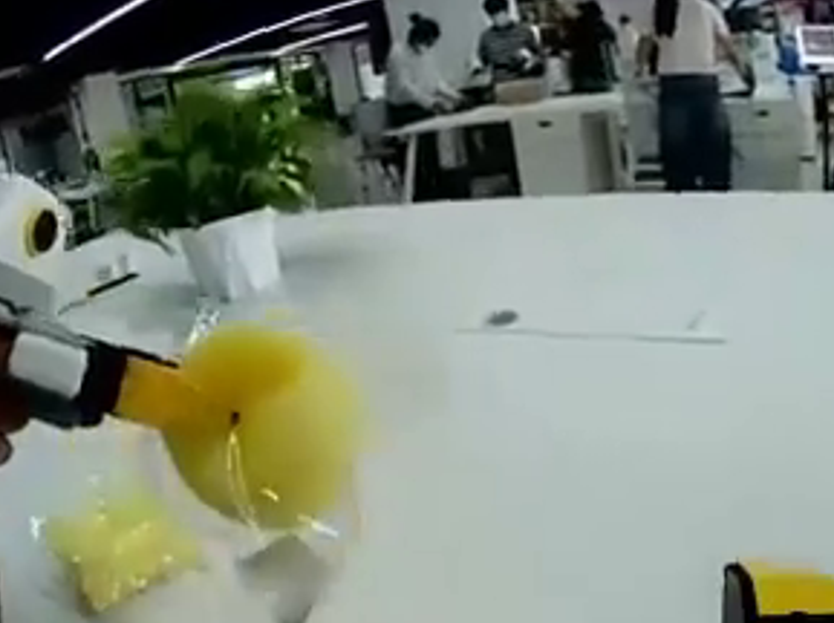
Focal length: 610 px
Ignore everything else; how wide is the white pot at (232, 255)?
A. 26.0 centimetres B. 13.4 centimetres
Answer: B.
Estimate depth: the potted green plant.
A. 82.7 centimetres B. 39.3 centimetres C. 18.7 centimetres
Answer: A.
